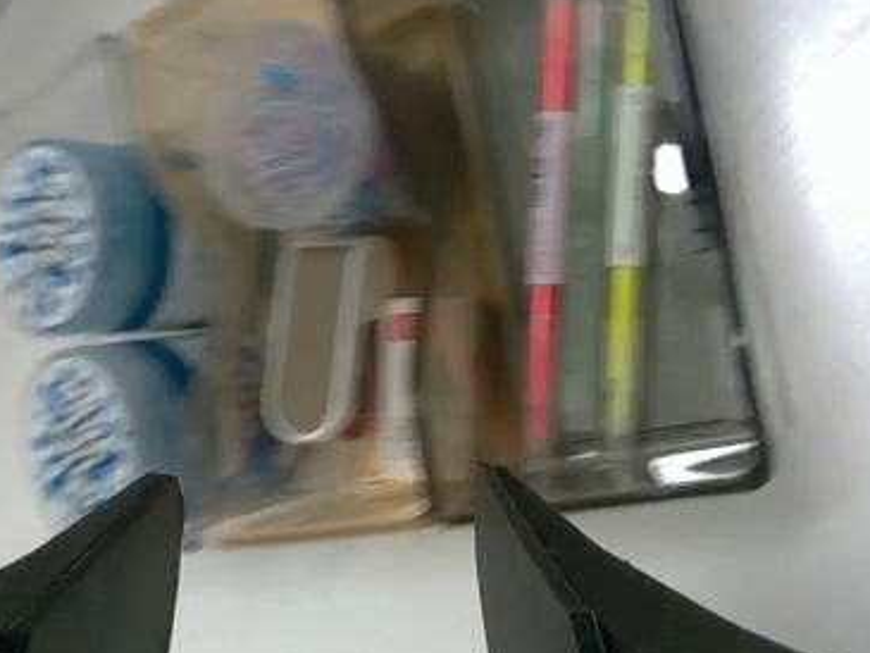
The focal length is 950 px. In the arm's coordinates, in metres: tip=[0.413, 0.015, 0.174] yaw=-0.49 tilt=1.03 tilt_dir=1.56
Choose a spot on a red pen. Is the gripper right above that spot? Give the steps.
Red pen: at (558, 34)
Where the gripper would land: (656, 429)
Offset right in the image ≈ -0.025 m
Offset up in the image ≈ 0.113 m
Image right, in the arm's axes = (cos(yaw), sin(yaw)) = (cos(-0.49), sin(-0.49)) = (0.882, -0.471)
Image up, in the arm's axes = (-sin(yaw), cos(yaw)) = (0.471, 0.882)
Move = offset right · image right + offset up · image up = -0.025 · (0.882, -0.471) + 0.113 · (0.471, 0.882) = (0.031, 0.111) m
Goal = tip + move = (0.413, 0.015) + (0.031, 0.111) = (0.444, 0.126) m
Distance to move = √(0.031² + 0.111²) = 0.115 m
Lined up (within 0.02 m)? 0.115 ≥ 0.02, so no
